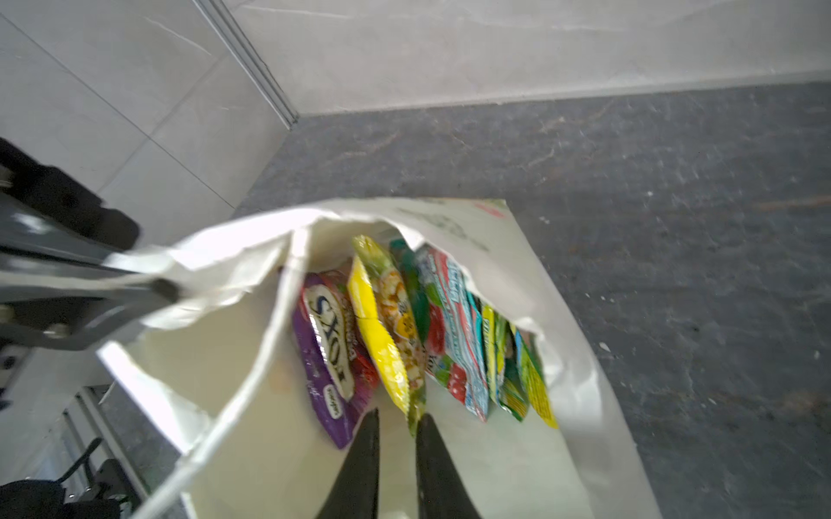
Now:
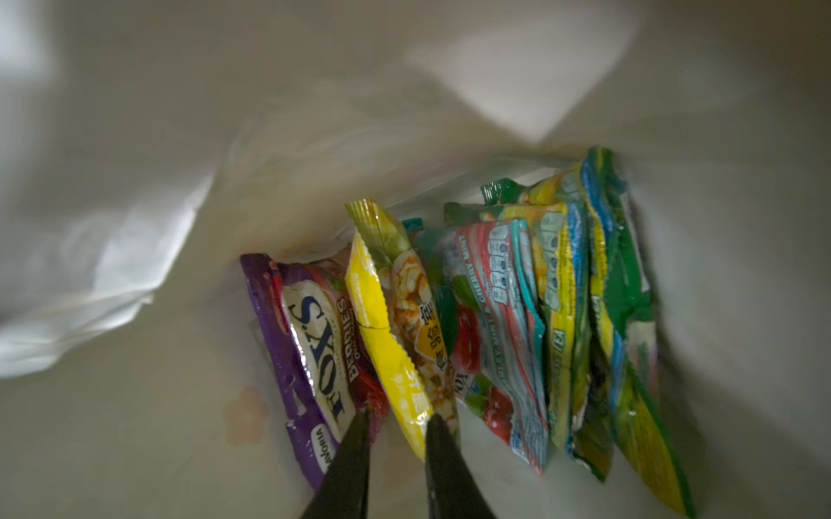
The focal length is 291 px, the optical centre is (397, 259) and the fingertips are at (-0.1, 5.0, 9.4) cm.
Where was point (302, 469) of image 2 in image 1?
[317, 415]
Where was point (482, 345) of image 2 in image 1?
[445, 332]
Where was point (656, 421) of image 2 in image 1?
[539, 373]
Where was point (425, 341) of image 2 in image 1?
[401, 327]
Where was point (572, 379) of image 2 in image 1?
[496, 350]
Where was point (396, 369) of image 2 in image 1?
[382, 346]
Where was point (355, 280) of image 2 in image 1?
[354, 287]
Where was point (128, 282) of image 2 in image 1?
[244, 280]
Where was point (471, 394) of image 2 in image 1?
[439, 369]
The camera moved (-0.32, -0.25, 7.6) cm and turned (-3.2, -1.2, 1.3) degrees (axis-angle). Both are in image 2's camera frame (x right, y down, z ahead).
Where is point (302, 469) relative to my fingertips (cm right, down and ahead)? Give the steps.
Match in image 1: (317, 415)
Lens distortion: small
Corrected for the turn = (317, 415) rotated by (3.2, 1.2, -1.3) degrees = (329, 396)
Disparity in y = 396 − 469 = -73 px
Pixels from centre = 396 − 259 = 137 px
Depth = (focal length × move down − pixels from centre × move ahead) / disparity = (291 × (-0.25) − 137 × 7.6) / (-73) = (-72.75 − 1041.2) / (-73) = -1113.95 / (-73) = 15.3 cm
Right of the camera ≈ -4.9 cm
Down from the camera ≈ 10.4 cm
From the fingertips = (right, down, depth) − fingertips = (-4.9, 10.4, 15.3) − (-0.1, 5.0, 9.4) = (-4.8, 5.4, 5.9) cm
Between the fingers? no
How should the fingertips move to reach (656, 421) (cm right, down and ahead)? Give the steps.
Match in image 1: (539, 373)
Lens distortion: small
Corrected for the turn = (539, 373) rotated by (3.2, 1.2, -1.3) degrees = (546, 352)
Disparity in x = 546 − 656 = -110 px
Pixels from centre = 546 − 397 = 149 px
Depth = (focal length × move right − pixels from centre × move ahead) / disparity = (291 × (-0.32) − 149 × 7.6) / (-110) = (-93.12 − 1132.4) / (-110) = -1225.52 / (-110) = 11.1 cm
Right of the camera ≈ 10.0 cm
Down from the camera ≈ 5.8 cm
From the fingertips = (right, down, depth) − fingertips = (10.0, 5.8, 11.1) − (-0.1, 5.0, 9.4) = (10.1, 0.8, 1.7) cm
Between the fingers? no
